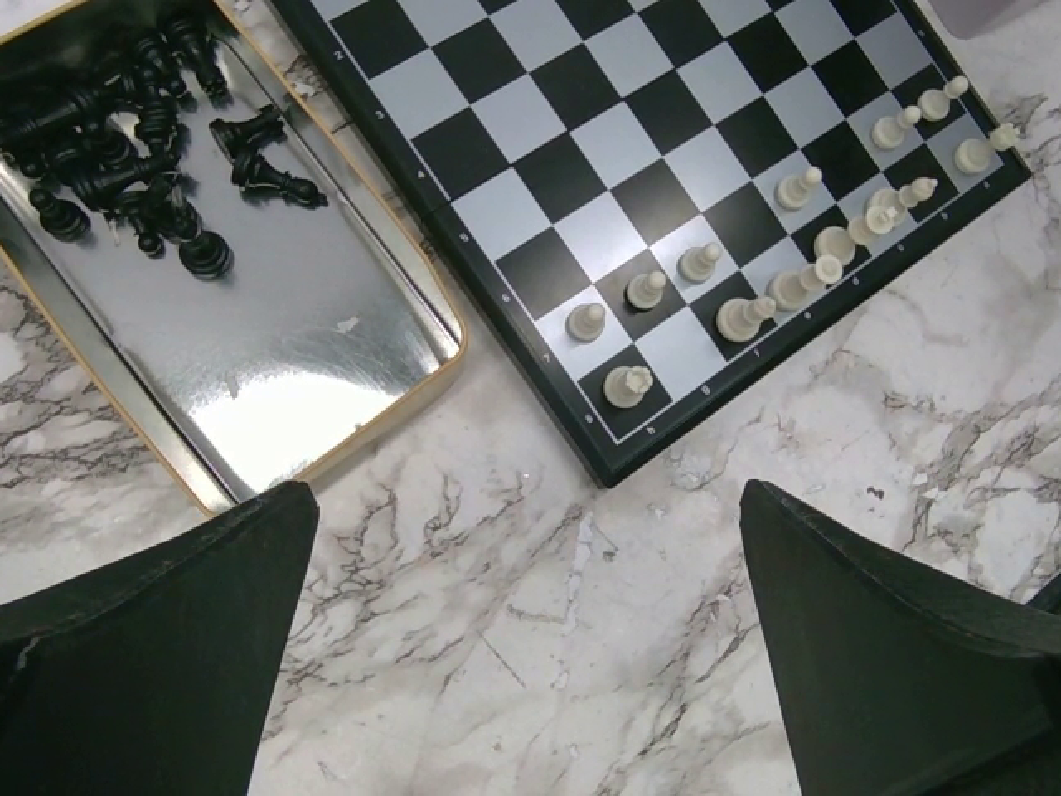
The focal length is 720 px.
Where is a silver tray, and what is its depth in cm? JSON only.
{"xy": [262, 365], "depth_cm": 30.2}
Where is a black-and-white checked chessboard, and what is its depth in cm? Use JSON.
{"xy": [591, 128], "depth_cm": 32.7}
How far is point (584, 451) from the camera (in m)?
0.312
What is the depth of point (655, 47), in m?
0.338
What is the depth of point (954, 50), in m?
0.390
